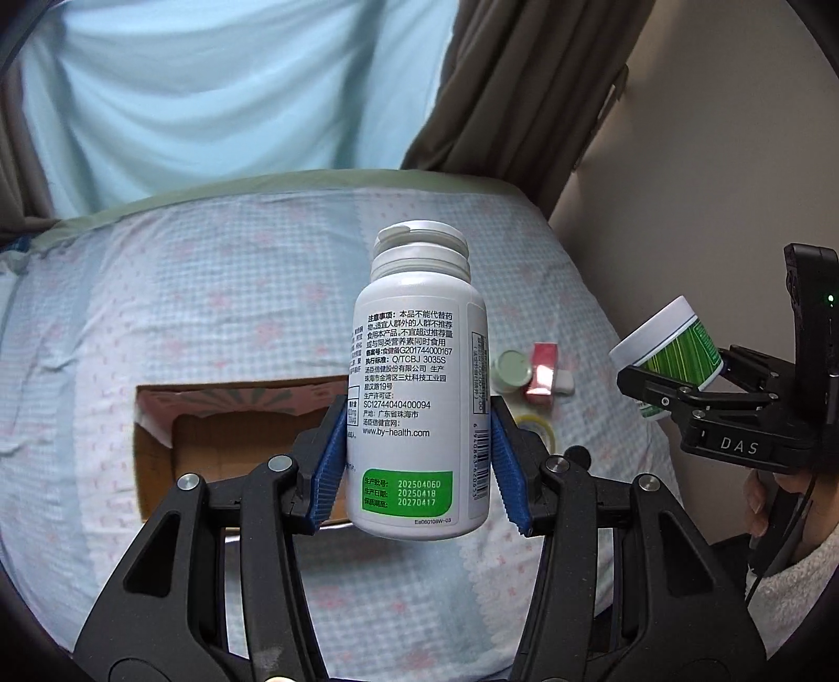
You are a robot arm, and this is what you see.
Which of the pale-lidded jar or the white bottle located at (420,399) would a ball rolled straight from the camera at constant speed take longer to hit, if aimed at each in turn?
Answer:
the pale-lidded jar
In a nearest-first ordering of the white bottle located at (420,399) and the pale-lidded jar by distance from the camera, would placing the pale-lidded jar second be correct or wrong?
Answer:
correct
